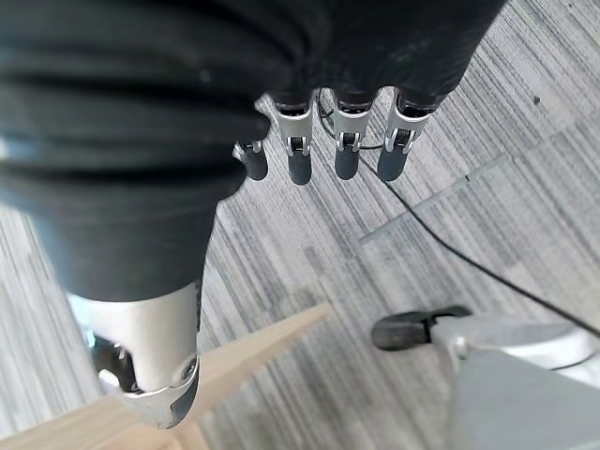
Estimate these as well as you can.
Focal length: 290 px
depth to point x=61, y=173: 5.3 centimetres
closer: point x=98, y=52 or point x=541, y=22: Point x=98, y=52
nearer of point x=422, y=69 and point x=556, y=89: Point x=422, y=69
